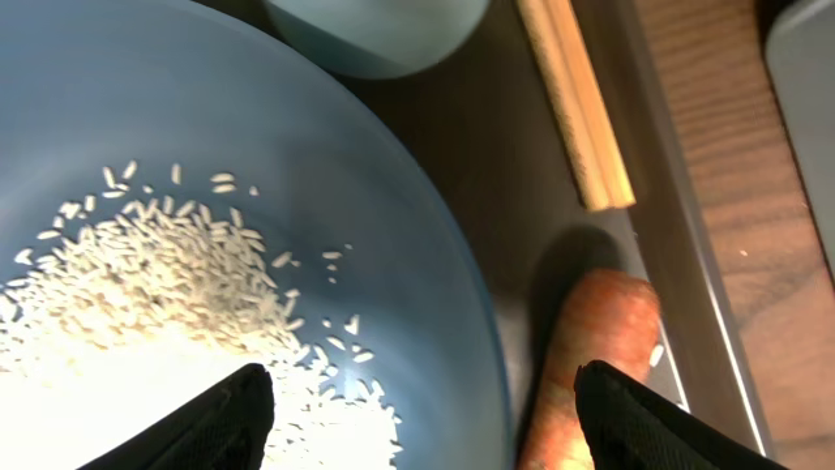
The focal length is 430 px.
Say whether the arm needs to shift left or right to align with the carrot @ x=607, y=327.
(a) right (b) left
(a) right
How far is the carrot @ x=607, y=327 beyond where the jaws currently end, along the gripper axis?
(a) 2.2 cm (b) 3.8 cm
(a) 2.2 cm
